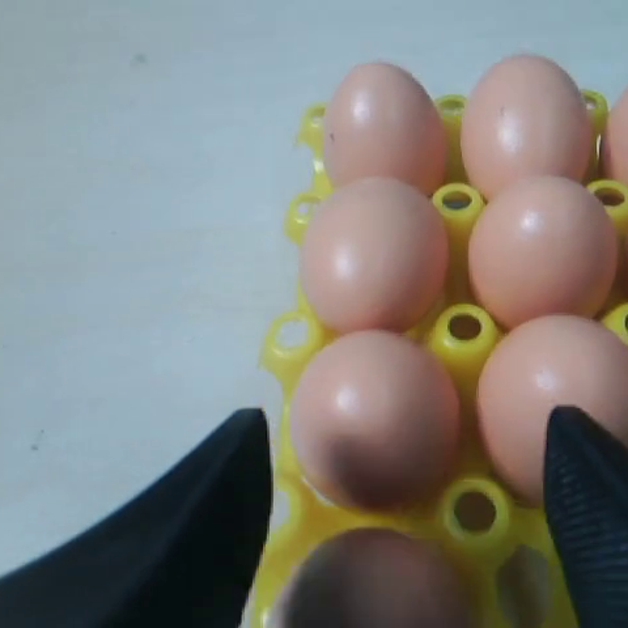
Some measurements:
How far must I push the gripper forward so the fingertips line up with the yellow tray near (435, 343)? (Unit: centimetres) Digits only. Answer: 6.0
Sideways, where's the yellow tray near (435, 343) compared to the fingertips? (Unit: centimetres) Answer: 0.8 to the right
